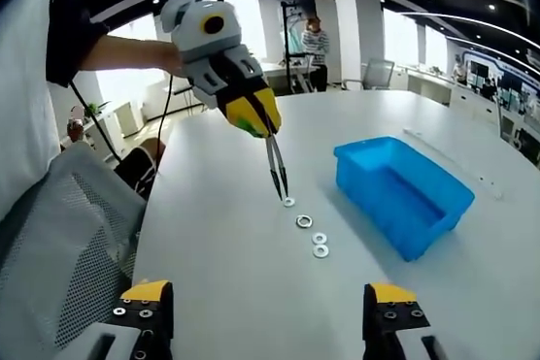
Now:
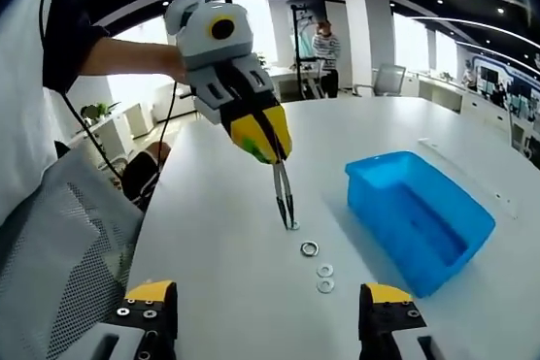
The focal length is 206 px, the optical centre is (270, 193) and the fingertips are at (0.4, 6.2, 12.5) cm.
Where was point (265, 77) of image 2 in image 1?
[255, 64]
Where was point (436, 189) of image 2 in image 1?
[419, 170]
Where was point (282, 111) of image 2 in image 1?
[271, 92]
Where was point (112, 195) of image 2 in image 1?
[115, 183]
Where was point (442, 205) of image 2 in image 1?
[425, 184]
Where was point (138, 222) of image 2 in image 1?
[141, 210]
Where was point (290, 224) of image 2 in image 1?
[285, 198]
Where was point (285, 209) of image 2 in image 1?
[279, 180]
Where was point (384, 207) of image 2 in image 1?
[370, 185]
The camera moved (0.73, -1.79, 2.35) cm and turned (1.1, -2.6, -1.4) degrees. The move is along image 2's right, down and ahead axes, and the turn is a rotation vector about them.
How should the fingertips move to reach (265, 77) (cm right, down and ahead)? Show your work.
Same point in image 1: (255, 64)
Lens distortion: too large to triangulate
Depth ~ 18.4 cm
Right of the camera ~ -0.5 cm
Down from the camera ~ -11.8 cm
From the fingertips = (right, down, depth) - fingertips = (-0.5, -11.8, 18.4) - (0.4, 6.2, 12.5) = (-0.9, -18.0, 5.9) cm
If I closed now, would that point be between the fingertips? no
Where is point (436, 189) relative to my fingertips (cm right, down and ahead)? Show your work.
Same point in image 1: (419, 170)
Lens distortion: too large to triangulate
Depth ~ 20.1 cm
Right of the camera ~ 21.4 cm
Down from the camera ~ -0.5 cm
From the fingertips = (right, down, depth) - fingertips = (21.4, -0.5, 20.1) - (0.4, 6.2, 12.5) = (21.0, -6.7, 7.6) cm
If I closed now, would that point be between the fingertips? no
